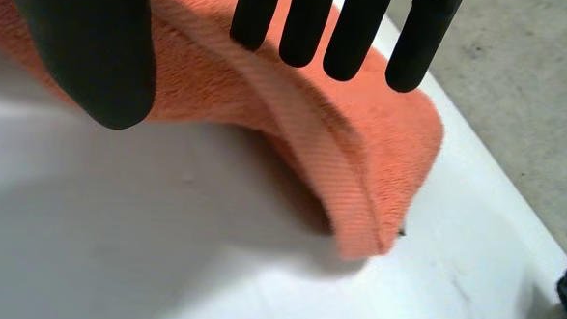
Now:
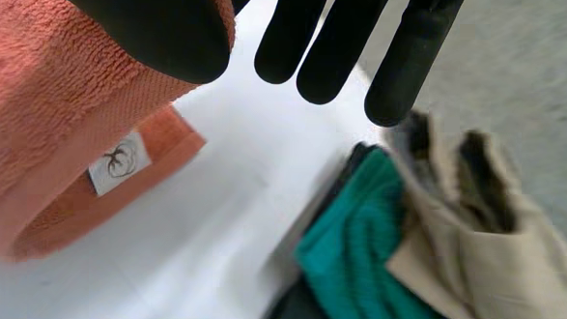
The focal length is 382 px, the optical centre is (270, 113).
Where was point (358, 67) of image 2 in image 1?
[510, 181]
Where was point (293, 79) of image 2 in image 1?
[457, 170]
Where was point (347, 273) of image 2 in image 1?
out of view
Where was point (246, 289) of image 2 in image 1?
out of view
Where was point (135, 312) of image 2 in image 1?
out of view
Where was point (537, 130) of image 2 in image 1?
out of view
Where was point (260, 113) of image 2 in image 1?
[436, 196]
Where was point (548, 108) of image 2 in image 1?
out of view
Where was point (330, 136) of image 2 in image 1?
[512, 253]
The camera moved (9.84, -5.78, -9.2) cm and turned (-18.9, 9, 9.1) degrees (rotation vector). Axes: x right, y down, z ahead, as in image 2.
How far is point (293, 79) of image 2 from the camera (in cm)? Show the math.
Same point in image 1: (457, 170)
Lens distortion: small
Without the rotation = (457, 170) rotated by (18.9, -9, -9.1) degrees = (386, 19)
Disparity in x = 386 - 293 = 93 px
Pixels from centre = 386 - 270 = 116 px
Depth = (focal length × move right - pixels from centre × move ahead) / disparity = (382 × 9.84 - 116 × (-9.2)) / 93 = (3758.88 - (-1067.2)) / 93 = 4826.08 / 93 = 51.9 cm
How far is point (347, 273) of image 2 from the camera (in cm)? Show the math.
Same point in image 1: out of view, so can't triangulate
Depth ≈ 25.3 cm
